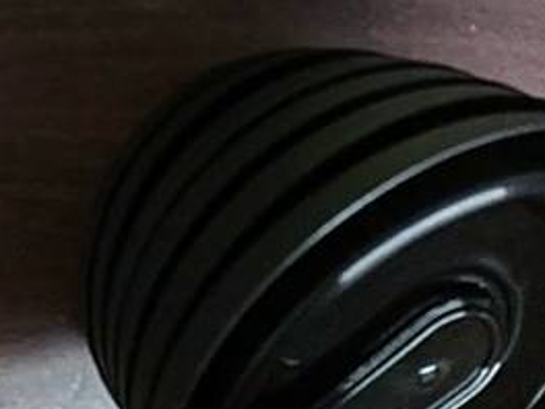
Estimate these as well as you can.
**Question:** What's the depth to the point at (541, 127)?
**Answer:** 88mm

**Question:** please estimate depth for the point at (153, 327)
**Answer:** 93mm

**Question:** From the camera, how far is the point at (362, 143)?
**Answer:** 89mm

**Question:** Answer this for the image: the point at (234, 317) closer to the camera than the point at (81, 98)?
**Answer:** yes

